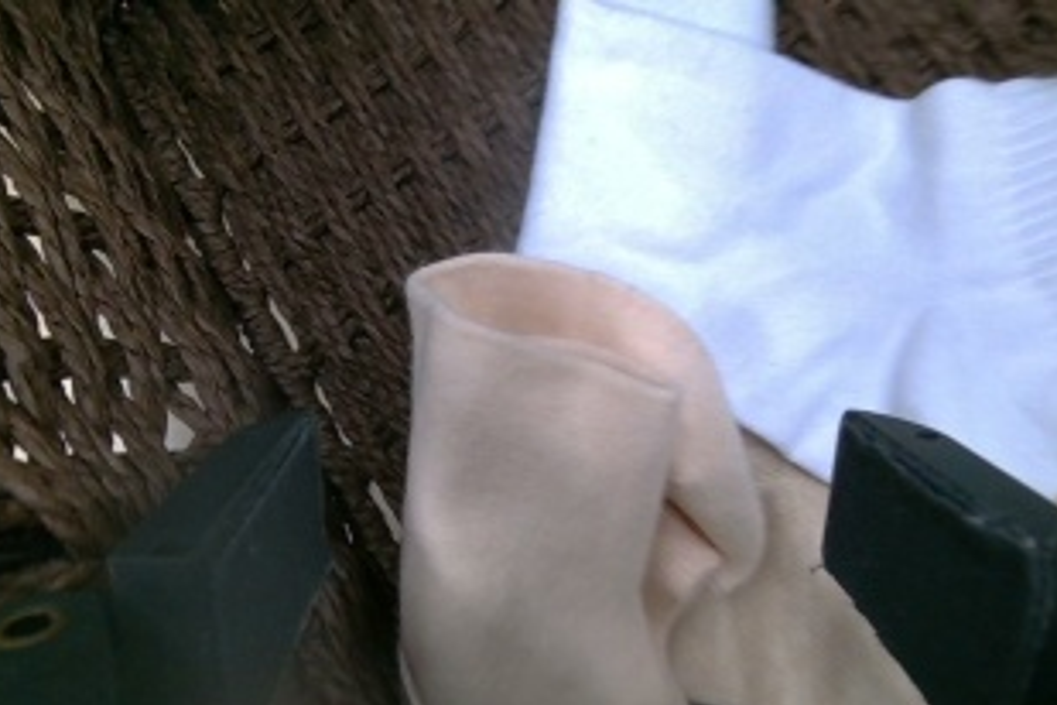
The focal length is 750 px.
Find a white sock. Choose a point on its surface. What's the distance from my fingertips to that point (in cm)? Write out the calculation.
Where the fingertips would meet: pixel (567, 453), depth: about 11.2 cm
White sock: pixel (945, 258), depth: about 14.5 cm
Forward = object depth - fingertip depth = 14.5 - 11.2 = 3.3 cm
Right of the fingertips: about 7.7 cm
Down from the fingertips: about -3.6 cm
Total distance = sqrt(forward^2 + right^2 + down^2) = sqrt(3.3^2 + 7.7^2 + (-3.6)^2) = 9.1 cm
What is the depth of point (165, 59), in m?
0.194
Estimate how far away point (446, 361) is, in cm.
11.3
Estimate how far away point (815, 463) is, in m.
0.147
